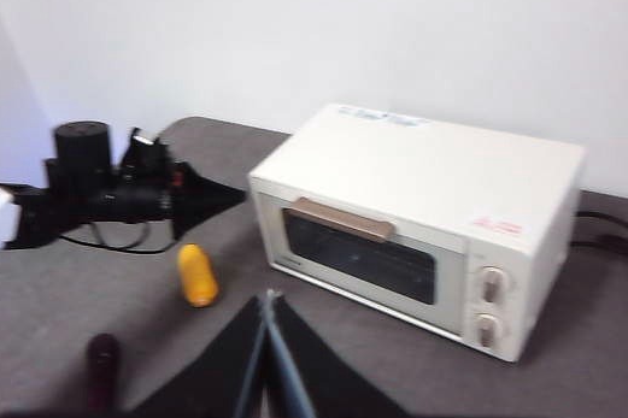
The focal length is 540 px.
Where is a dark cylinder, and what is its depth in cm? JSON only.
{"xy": [83, 151], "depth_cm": 62.1}
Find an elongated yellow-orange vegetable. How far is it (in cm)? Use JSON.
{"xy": [198, 282], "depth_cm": 81.6}
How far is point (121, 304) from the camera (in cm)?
85.6
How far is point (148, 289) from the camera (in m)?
0.872
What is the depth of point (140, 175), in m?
0.672
